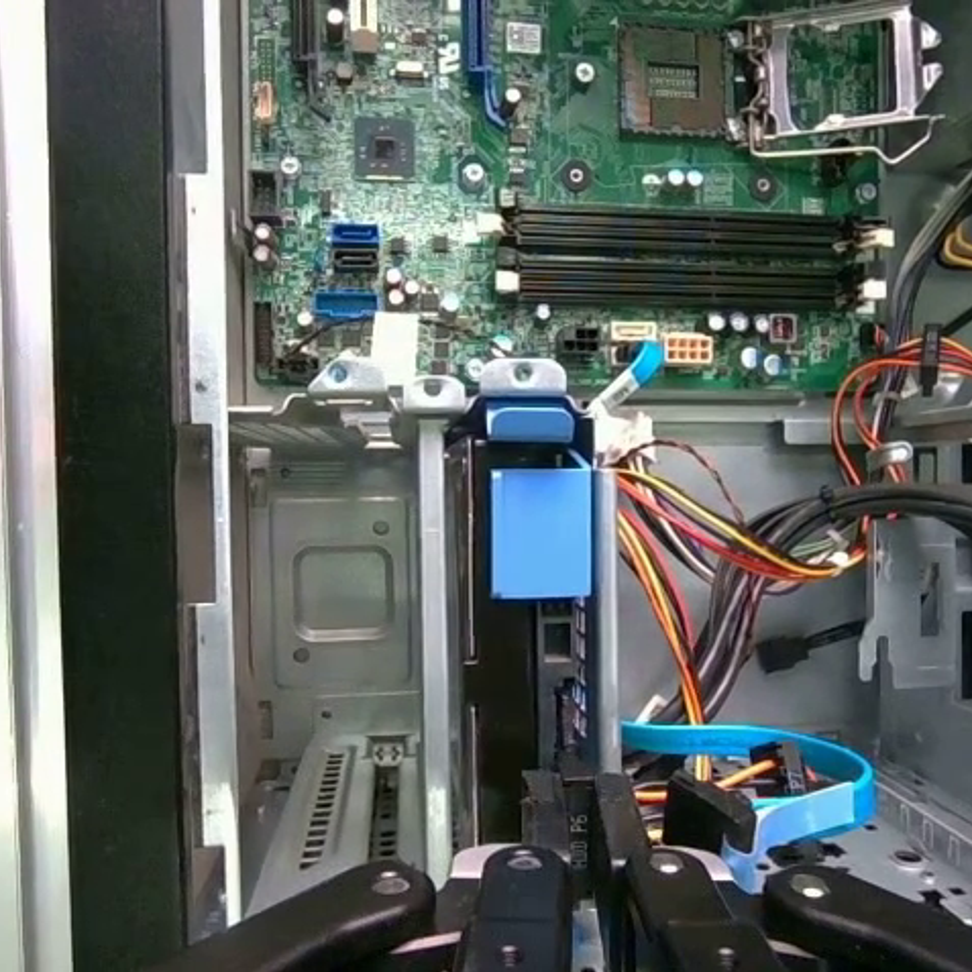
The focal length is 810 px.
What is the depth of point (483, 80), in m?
0.30
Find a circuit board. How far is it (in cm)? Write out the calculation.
Location: (380, 131)
Edge pixels: (251, 195), (873, 195)
Size in the image = 873 - 251 = 622 px
Real size ~ 24.2 cm
Distance = focal length * real size / size in the image = 810 * 24.2 / 622 = 31.5 cm
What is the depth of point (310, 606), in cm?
31.1
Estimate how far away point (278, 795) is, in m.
0.29
